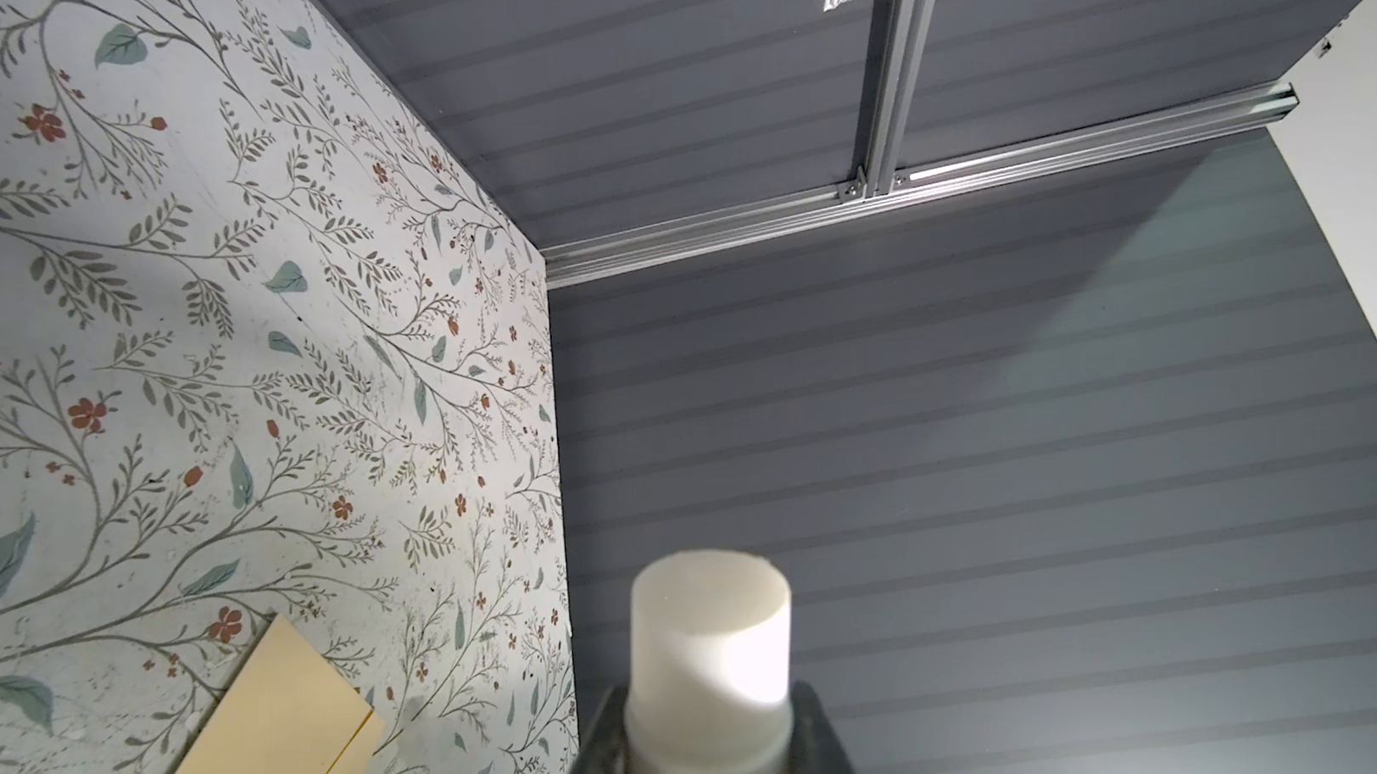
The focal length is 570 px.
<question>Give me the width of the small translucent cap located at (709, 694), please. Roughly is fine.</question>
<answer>A gripper closing on the small translucent cap located at (709, 694) needs an opening of about 21 millimetres.</answer>
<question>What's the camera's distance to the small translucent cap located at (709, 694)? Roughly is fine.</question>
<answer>In this image, the depth of the small translucent cap located at (709, 694) is roughly 73 millimetres.</answer>
